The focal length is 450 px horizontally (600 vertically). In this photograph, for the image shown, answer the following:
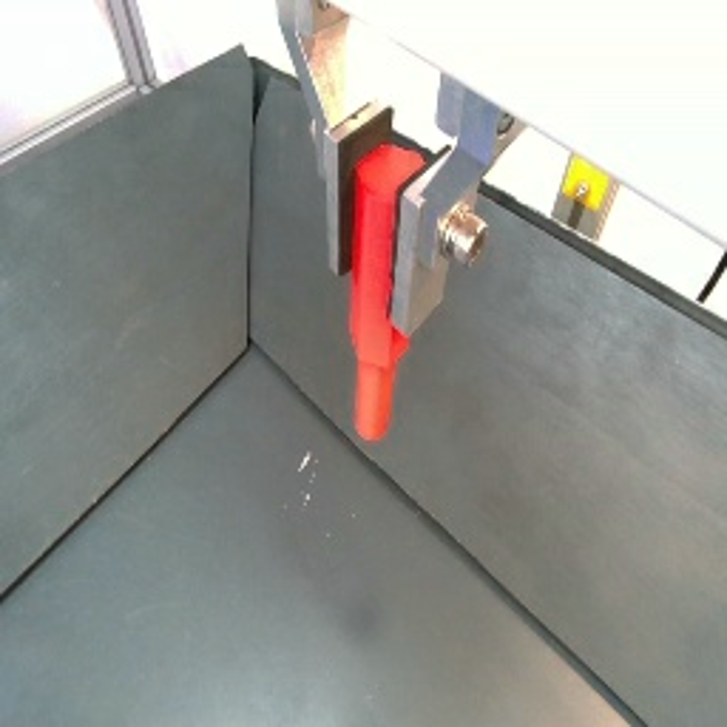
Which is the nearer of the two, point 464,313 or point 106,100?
point 464,313

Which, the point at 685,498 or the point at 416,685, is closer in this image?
the point at 685,498

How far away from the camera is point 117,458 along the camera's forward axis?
39.9cm

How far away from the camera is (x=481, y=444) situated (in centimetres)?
36.0

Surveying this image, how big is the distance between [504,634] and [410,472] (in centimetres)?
11.9

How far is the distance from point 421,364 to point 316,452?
0.385ft

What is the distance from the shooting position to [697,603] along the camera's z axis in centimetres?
28.9

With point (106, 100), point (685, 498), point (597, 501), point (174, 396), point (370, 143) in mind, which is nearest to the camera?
point (370, 143)

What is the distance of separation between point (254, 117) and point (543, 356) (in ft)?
1.166

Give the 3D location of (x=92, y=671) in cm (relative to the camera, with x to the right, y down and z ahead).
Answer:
(-19.7, 17.1, 32.9)

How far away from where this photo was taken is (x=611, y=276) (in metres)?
0.314

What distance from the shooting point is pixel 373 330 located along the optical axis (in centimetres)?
15.1

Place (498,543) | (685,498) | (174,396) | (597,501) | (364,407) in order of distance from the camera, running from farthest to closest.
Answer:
(174,396) > (498,543) > (597,501) > (685,498) > (364,407)

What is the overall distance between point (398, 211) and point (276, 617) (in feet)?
0.969

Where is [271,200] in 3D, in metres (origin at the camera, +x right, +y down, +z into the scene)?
(-0.087, -0.130, 0.462)

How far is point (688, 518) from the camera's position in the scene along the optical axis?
0.291 meters

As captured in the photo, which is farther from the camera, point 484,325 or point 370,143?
point 484,325

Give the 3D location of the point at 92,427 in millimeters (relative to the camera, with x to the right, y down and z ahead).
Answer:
(-230, 40, 386)

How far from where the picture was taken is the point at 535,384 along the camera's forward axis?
341mm

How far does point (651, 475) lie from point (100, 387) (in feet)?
1.443

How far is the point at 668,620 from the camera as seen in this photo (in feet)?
0.975

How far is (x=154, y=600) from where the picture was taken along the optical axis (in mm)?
354

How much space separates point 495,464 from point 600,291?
0.407 ft
